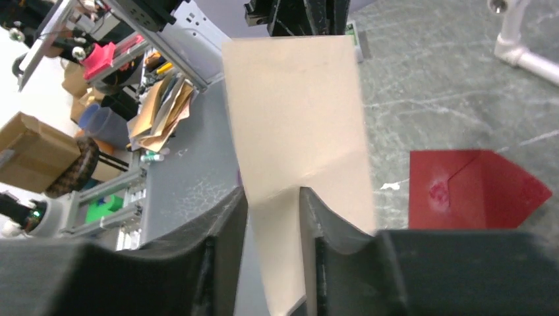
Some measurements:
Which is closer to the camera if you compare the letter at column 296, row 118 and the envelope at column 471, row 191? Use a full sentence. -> When the letter at column 296, row 118 and the envelope at column 471, row 191 are compared by distance to the camera, the closer is the letter.
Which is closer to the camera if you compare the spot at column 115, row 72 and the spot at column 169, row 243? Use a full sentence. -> When the spot at column 115, row 72 and the spot at column 169, row 243 are compared by distance to the camera, the closer is the spot at column 169, row 243.
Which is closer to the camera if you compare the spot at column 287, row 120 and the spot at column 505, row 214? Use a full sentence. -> When the spot at column 287, row 120 and the spot at column 505, row 214 are compared by distance to the camera, the closer is the spot at column 287, row 120.
